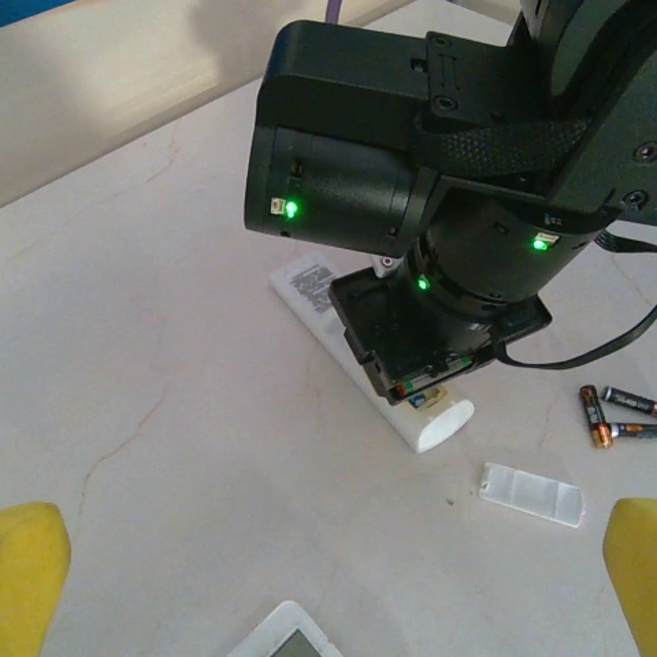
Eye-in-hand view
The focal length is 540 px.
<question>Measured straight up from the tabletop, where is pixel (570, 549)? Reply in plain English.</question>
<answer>Pixel (570, 549) is 0.000 m above the tabletop.</answer>
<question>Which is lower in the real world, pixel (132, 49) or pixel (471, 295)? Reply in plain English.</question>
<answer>Of pixel (132, 49) and pixel (471, 295), pixel (132, 49) is lower.</answer>
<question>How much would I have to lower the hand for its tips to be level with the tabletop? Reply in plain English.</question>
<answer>The tool tip's height over the tabletop is 0.232 m.</answer>
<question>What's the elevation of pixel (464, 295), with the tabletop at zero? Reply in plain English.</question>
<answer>Relative to the tabletop, the height of pixel (464, 295) is 0.160 m.</answer>
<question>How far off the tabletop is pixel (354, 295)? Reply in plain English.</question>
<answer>Relative to the tabletop, the height of pixel (354, 295) is 0.119 m.</answer>
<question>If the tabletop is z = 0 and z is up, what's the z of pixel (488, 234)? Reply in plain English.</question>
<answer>Measured up from the tabletop, pixel (488, 234) is at 0.197 m.</answer>
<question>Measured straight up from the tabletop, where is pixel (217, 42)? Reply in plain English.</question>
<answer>Measured up from the tabletop, pixel (217, 42) is at 0.041 m.</answer>
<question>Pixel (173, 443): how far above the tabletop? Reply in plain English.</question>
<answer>Measured up from the tabletop, pixel (173, 443) is at 0.000 m.</answer>
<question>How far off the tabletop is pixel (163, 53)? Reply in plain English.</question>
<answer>Relative to the tabletop, the height of pixel (163, 53) is 0.055 m.</answer>
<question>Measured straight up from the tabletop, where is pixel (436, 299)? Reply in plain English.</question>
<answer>Relative to the tabletop, the height of pixel (436, 299) is 0.149 m.</answer>
